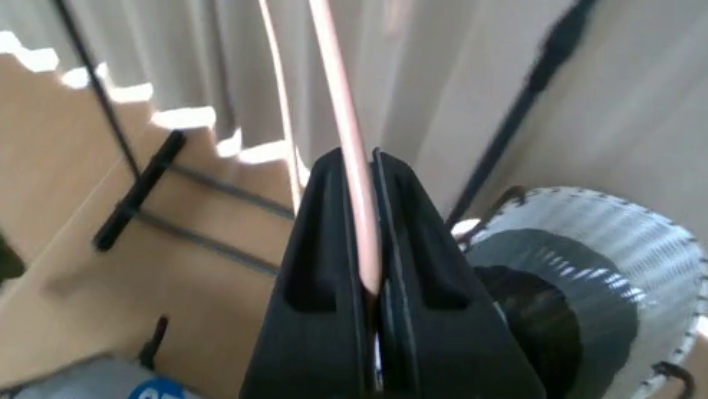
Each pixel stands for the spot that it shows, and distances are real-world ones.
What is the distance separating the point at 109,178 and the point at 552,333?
1087mm

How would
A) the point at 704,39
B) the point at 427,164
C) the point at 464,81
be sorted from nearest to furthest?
the point at 704,39 < the point at 464,81 < the point at 427,164

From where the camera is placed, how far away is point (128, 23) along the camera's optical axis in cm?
99.2

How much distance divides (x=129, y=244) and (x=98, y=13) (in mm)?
530

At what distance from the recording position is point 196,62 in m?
1.040

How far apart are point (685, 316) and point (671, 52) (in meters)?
0.413

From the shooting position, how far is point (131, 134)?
1.198m

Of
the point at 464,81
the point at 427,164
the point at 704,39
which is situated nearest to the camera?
the point at 704,39

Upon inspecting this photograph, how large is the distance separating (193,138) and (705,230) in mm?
1177

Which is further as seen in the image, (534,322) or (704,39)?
(534,322)

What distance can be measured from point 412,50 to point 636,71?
37.5 cm

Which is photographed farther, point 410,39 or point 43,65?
point 43,65

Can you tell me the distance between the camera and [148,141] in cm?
119.5

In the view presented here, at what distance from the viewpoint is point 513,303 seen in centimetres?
104.2

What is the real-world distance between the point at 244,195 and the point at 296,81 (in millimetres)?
333

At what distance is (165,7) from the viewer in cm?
90.7

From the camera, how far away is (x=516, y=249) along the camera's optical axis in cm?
100.3

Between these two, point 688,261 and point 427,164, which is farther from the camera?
point 427,164

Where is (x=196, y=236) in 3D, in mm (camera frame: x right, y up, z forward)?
(-380, -89, 1101)

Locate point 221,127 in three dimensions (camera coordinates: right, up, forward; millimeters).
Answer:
(-339, 185, 1173)

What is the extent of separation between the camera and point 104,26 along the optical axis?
1022mm

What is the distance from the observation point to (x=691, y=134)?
84.3 centimetres

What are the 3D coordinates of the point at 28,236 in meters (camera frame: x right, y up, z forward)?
(-0.772, -0.088, 1.053)
